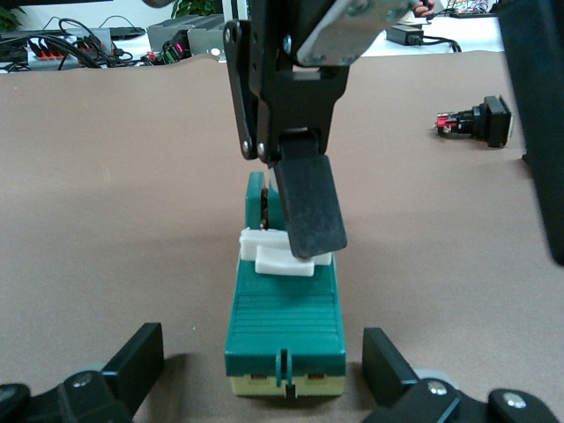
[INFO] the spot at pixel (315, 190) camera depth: 5.4 in
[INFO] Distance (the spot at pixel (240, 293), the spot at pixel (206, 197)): 5.2 in
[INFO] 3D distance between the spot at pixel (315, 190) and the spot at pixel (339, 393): 3.1 in
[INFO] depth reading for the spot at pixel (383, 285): 7.1 in
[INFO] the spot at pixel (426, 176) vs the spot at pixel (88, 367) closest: the spot at pixel (88, 367)
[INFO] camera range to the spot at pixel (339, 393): 5.2 in
